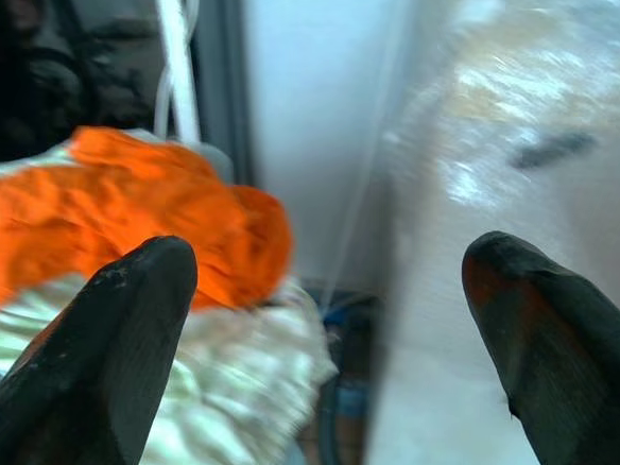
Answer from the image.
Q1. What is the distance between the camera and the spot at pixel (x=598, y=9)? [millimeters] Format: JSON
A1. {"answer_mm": 330}

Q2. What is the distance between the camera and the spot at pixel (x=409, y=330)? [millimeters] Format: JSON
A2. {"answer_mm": 483}

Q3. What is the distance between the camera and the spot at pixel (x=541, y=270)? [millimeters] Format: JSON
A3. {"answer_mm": 77}

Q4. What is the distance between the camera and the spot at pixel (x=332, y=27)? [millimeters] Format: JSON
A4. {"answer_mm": 834}

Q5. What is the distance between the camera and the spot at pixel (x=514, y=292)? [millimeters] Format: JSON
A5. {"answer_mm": 79}

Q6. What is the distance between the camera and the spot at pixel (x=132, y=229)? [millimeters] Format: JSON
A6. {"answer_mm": 333}

